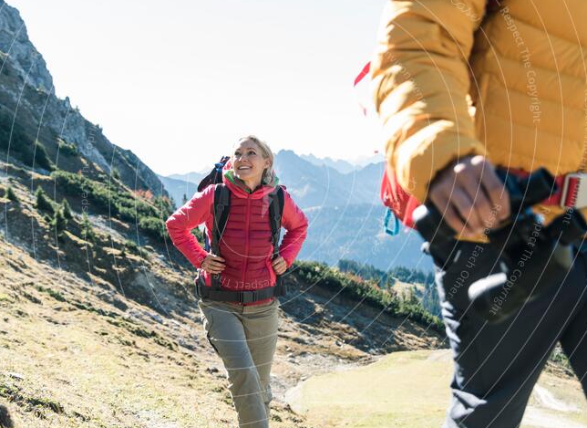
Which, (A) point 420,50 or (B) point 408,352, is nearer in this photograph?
(A) point 420,50

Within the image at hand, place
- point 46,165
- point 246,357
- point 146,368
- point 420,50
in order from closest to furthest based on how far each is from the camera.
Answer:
point 420,50 → point 246,357 → point 146,368 → point 46,165

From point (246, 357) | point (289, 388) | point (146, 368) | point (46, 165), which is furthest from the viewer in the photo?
point (46, 165)

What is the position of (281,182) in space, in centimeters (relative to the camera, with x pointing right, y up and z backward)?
(-9, 24, -475)

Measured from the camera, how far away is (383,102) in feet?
6.71

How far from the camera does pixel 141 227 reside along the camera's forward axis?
57.9ft

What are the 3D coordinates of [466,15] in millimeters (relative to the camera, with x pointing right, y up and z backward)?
(574, 658, -2104)

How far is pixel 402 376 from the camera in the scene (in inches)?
491

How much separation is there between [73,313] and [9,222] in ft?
19.4

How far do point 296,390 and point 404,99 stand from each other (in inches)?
501

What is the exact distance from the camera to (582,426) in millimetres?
9900

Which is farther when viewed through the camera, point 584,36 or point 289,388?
point 289,388

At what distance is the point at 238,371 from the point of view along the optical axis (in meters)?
4.24

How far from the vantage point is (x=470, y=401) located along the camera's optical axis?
234 centimetres

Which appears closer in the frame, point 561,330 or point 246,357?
point 561,330

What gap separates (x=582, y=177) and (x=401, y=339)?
24052 mm

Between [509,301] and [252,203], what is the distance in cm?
282

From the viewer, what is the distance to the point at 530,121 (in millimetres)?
2274

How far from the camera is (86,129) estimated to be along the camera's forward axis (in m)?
51.9

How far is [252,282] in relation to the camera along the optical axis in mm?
4392

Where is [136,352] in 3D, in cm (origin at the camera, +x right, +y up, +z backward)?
(-285, -251, -1119)

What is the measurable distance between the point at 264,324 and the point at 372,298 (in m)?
22.3

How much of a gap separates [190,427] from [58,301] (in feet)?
20.8
